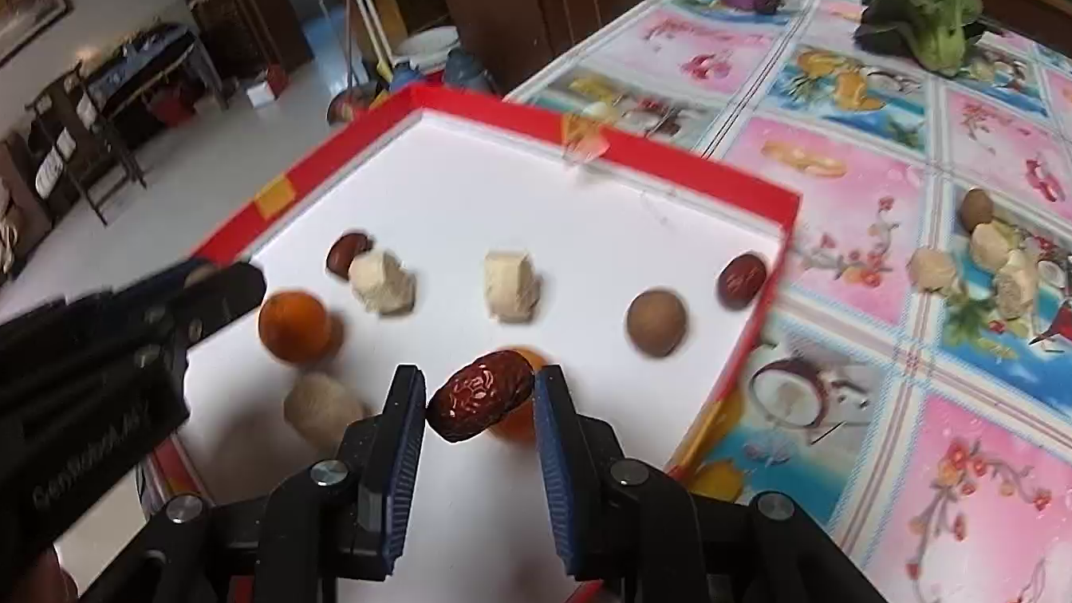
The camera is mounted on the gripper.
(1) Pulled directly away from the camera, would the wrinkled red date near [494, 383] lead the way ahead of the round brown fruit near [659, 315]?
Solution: No.
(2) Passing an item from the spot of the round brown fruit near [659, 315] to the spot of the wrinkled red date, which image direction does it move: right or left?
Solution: Left.
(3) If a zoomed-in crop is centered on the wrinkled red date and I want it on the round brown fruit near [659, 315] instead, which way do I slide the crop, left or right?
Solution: Right.
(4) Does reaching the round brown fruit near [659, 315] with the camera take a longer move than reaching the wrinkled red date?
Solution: Yes.
